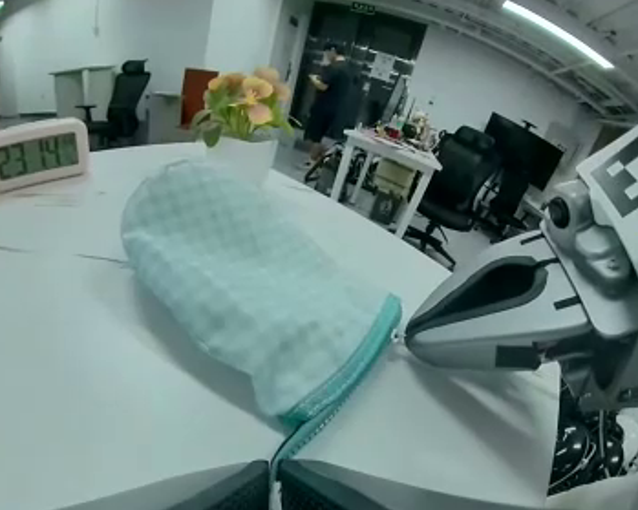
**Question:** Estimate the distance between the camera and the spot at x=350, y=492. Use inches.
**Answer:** 2.5 inches

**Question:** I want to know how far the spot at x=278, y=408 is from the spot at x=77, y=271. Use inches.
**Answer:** 6.8 inches

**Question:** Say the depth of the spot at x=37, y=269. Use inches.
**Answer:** 5.6 inches

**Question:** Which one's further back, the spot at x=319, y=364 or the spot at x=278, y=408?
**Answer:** the spot at x=319, y=364

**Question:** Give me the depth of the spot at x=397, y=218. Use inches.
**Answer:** 107.8 inches

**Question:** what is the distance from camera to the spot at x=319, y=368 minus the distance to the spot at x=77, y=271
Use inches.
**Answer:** -0.8 inches

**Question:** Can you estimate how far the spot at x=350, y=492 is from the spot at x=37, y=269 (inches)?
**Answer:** 9.5 inches

